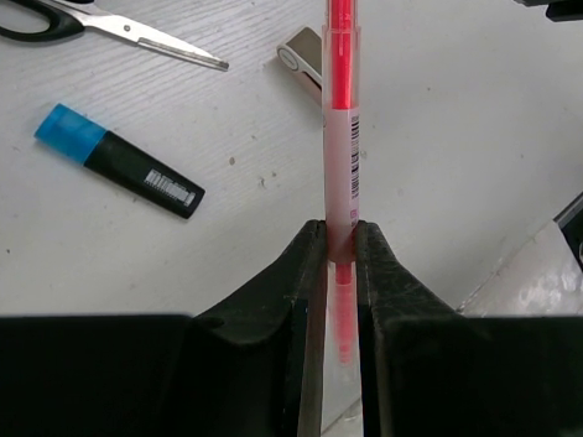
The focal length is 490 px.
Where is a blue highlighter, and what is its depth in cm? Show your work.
Location: (67, 133)
Edge pixels: (110, 180), (130, 143)
Size in the image = sqrt((130 - 110)^2 + (180 - 143)^2) = 42 px
Actual size: about 2.6 cm
Depth = focal length * actual size / size in the image = 490 * 2.6 / 42 = 30.3 cm
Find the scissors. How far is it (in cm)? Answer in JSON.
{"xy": [67, 6], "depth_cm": 31.2}
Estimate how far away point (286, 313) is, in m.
0.078
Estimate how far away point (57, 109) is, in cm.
29.4
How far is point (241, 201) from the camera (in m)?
0.353
